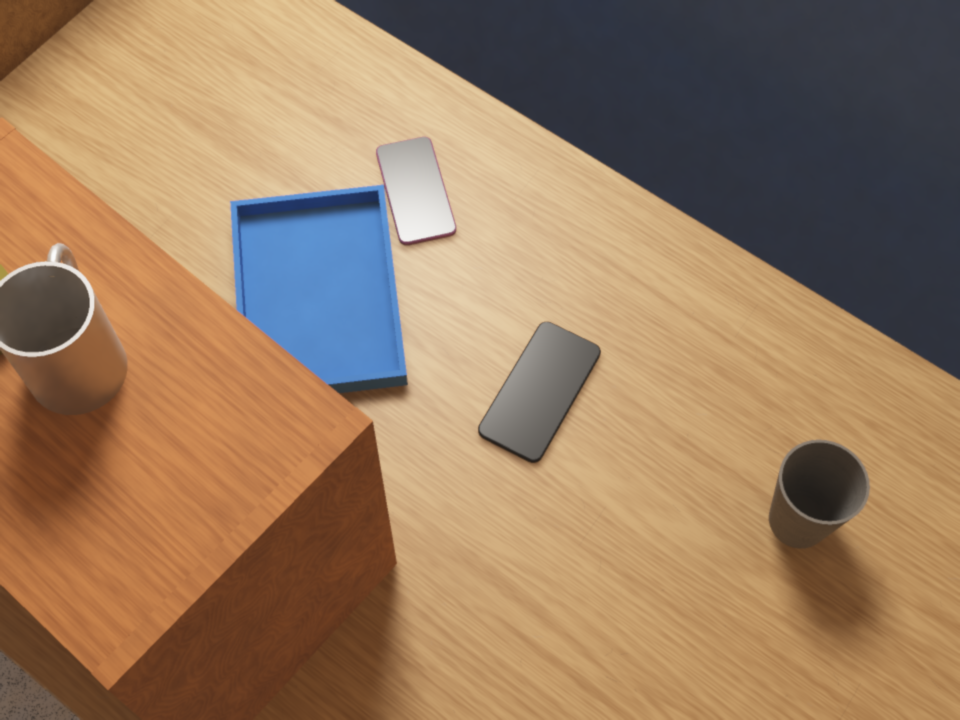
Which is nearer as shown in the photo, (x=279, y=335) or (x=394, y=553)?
(x=394, y=553)

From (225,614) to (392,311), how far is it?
529 mm

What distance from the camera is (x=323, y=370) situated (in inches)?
56.73

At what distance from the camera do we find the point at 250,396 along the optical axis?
1.026m

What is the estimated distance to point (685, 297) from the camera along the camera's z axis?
1488mm

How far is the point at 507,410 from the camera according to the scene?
141.5 cm

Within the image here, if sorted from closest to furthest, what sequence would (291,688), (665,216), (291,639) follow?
(291,639)
(291,688)
(665,216)

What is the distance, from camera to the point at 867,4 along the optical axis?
1384 mm

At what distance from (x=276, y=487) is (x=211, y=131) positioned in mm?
726

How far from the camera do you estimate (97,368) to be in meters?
0.979

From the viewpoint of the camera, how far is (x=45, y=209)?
1.102m

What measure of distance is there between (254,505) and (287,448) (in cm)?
5.2

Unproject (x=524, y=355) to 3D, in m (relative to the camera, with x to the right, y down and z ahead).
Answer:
(0.049, -0.005, 1.445)

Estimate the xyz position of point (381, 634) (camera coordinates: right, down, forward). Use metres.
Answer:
(-0.099, 0.277, 1.313)

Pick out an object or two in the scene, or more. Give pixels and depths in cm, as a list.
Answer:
- phone [539, 392]: 142.5 cm
- mug [49, 322]: 102.7 cm

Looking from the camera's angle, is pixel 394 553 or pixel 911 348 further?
pixel 911 348

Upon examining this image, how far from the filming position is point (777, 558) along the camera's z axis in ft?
4.431

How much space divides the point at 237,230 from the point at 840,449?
2.328 feet
